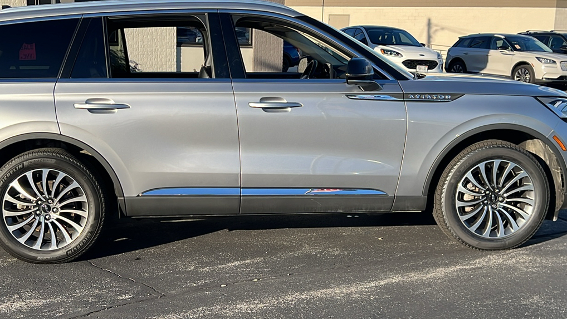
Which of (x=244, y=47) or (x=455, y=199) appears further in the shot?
(x=244, y=47)

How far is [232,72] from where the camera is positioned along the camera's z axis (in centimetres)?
507

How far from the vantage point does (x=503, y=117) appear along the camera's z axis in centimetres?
536

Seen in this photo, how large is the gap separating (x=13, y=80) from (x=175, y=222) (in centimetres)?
200

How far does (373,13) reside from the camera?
1861 inches

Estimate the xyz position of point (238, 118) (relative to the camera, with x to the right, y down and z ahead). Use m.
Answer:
(-0.32, -0.29, 4.94)

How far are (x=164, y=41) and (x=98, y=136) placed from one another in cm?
489

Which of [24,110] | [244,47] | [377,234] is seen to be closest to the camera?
[24,110]

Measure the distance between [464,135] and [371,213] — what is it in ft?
4.07

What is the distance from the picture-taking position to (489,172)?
5.41m

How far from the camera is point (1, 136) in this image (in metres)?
4.76

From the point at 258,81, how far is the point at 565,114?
244 cm

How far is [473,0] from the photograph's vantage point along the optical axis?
44848 mm

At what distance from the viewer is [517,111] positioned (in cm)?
538

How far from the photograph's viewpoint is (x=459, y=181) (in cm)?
533

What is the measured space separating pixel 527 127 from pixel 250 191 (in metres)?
2.18

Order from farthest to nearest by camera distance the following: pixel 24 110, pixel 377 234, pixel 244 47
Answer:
pixel 244 47 > pixel 377 234 > pixel 24 110

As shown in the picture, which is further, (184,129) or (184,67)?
(184,67)

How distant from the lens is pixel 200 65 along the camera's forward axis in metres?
5.41

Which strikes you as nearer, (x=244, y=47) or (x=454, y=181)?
(x=454, y=181)

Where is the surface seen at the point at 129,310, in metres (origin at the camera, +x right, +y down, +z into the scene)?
(-0.93, 0.91, 4.13)

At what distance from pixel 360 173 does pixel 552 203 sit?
1602 millimetres

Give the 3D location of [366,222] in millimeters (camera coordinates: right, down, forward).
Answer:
(729, 563, 6190)
